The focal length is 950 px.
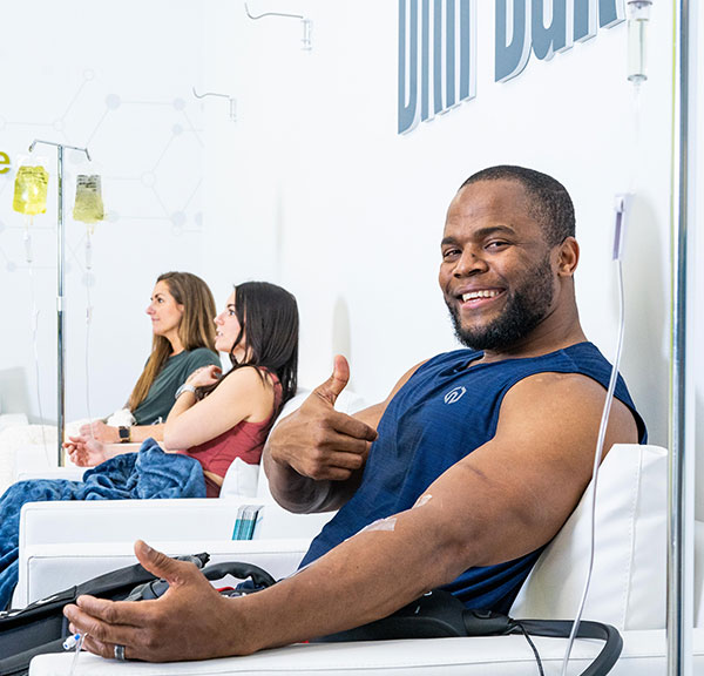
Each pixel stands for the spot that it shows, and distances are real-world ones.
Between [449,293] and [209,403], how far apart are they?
1160 mm

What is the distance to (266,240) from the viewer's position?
390 centimetres

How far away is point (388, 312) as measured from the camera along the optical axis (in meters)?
2.43

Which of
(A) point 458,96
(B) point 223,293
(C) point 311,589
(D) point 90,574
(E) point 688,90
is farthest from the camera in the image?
(B) point 223,293

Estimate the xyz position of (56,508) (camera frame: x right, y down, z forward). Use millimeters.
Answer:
(-617, 357, 1981)

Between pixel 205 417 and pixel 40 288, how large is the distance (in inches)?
107

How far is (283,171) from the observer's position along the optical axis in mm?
3596

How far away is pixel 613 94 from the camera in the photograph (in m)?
1.46

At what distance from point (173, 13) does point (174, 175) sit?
2.85 feet

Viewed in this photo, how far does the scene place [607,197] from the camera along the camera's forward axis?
149cm

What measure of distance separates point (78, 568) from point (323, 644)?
2.49 ft

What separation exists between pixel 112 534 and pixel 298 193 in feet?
5.54

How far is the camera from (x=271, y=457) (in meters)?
1.44

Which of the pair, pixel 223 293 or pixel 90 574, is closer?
pixel 90 574

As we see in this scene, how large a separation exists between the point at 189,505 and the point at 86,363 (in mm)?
3025

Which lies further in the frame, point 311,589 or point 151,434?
point 151,434

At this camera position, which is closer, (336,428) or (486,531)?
(486,531)

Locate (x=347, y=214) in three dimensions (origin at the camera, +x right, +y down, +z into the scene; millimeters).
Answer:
(-12, -367, 2805)

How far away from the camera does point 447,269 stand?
1.47 metres

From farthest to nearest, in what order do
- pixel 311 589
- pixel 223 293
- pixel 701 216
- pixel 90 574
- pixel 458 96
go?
pixel 223 293
pixel 458 96
pixel 90 574
pixel 701 216
pixel 311 589

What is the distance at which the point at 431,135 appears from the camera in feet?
7.13

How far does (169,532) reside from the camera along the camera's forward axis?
2.04m

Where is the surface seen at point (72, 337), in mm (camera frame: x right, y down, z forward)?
(-1444, -3, 4887)
